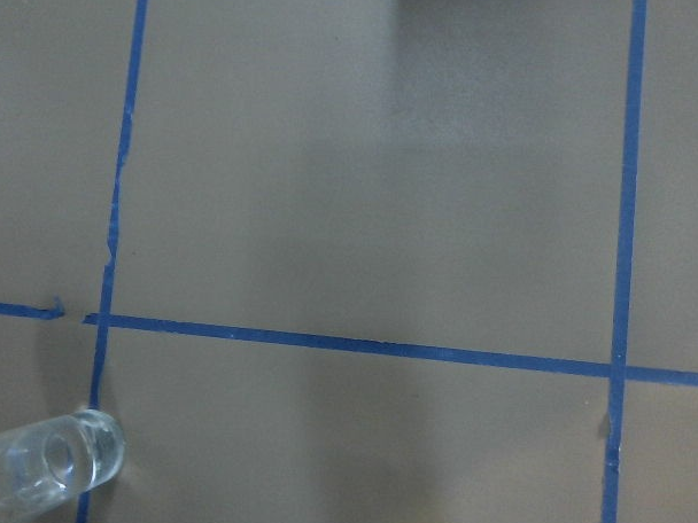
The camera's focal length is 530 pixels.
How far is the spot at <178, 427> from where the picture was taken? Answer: Its depth is about 42.4 centimetres.
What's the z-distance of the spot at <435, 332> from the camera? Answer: It's roughly 40.1 centimetres from the lens.
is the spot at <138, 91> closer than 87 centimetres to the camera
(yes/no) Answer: yes
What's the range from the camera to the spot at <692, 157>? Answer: Around 38.4 centimetres.
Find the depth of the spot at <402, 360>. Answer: Maybe 40.2 centimetres.
